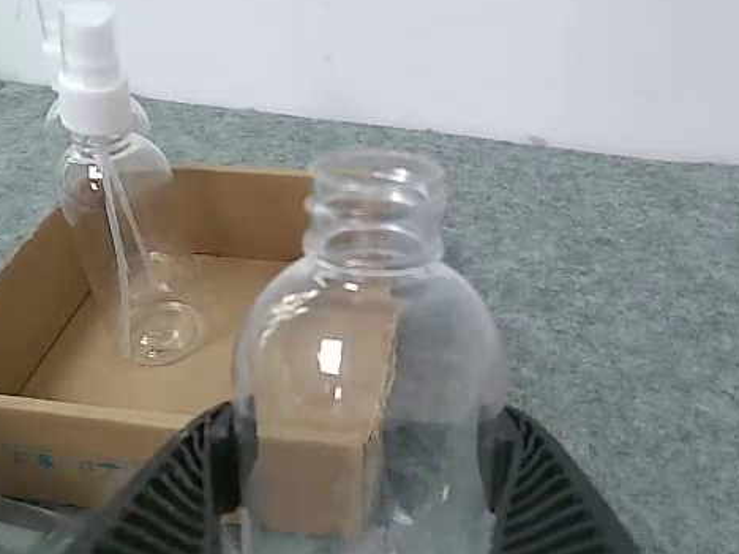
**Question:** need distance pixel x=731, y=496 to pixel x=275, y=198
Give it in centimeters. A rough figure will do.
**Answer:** Just about 28cm.

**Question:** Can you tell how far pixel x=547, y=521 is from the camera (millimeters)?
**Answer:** Maybe 98mm.

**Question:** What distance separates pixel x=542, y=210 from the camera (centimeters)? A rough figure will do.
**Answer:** Approximately 50cm.

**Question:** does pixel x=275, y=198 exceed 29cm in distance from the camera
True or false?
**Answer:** True.

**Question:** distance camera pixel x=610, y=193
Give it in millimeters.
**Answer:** Pixel x=610, y=193 sits about 512mm away.

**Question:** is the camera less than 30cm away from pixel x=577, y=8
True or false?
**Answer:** False.

